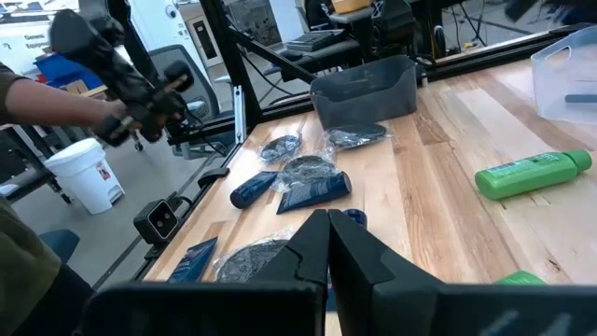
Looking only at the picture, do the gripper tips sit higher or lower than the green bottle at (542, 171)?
Lower.
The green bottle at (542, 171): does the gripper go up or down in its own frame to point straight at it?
Down.
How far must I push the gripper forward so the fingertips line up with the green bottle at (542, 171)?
17.9 centimeters.
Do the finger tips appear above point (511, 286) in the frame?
Yes.
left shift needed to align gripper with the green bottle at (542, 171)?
No.
